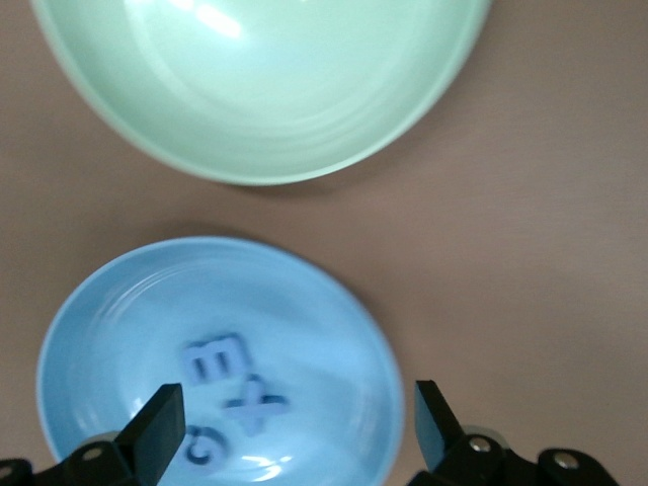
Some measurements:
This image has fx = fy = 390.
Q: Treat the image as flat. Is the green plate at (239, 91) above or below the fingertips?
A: above
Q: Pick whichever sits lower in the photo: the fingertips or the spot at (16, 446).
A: the spot at (16, 446)
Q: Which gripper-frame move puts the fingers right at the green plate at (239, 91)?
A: 32 millimeters left, 132 millimeters up, 49 millimeters forward
